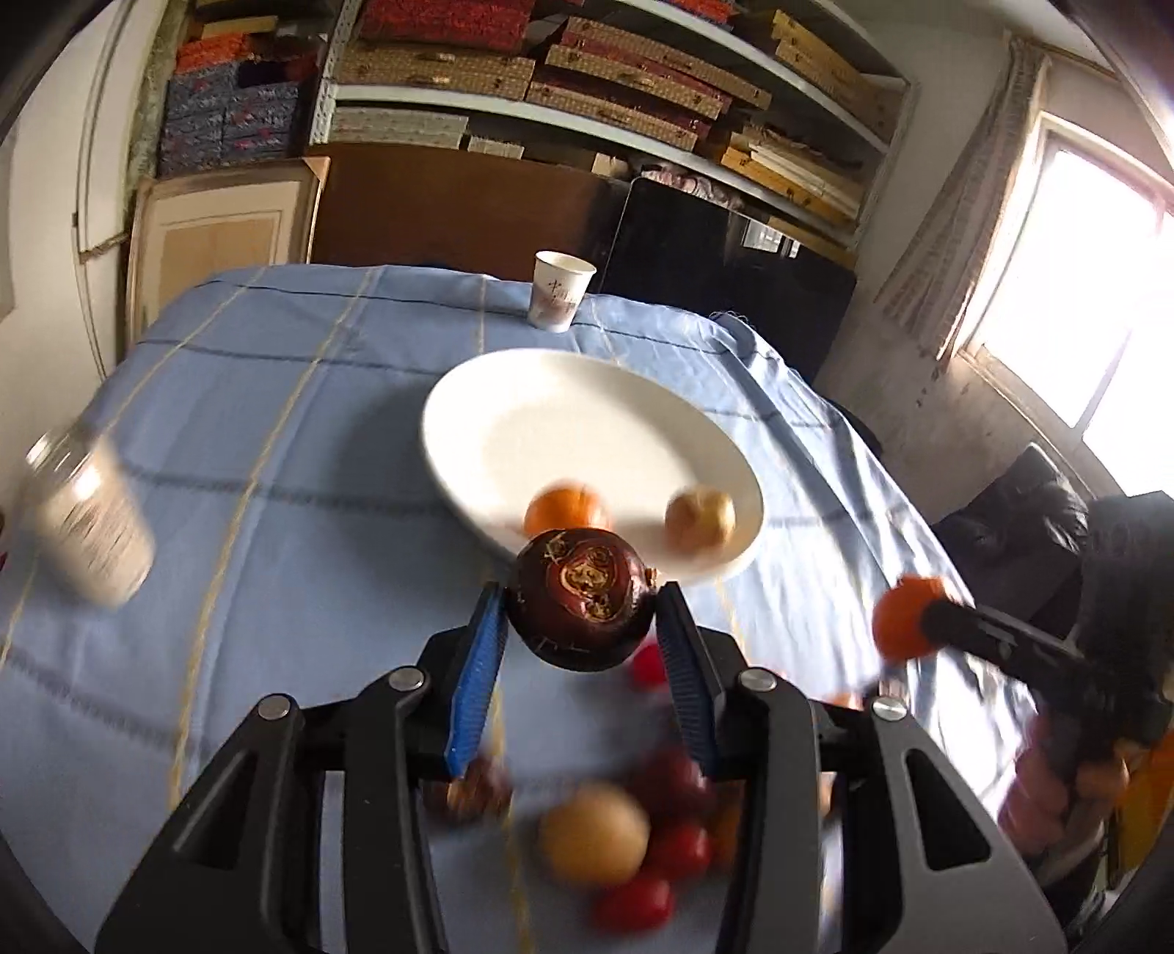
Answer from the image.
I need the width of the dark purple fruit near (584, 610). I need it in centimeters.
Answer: My estimate is 4.0 cm.
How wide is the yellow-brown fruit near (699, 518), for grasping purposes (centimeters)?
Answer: Something like 4.7 cm.
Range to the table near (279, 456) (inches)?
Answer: Roughly 10.3 in from the viewpoint.
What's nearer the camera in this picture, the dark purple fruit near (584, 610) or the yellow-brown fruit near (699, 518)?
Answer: The dark purple fruit sits closer.
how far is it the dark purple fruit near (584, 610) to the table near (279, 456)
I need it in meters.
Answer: It comes to 0.260 m.
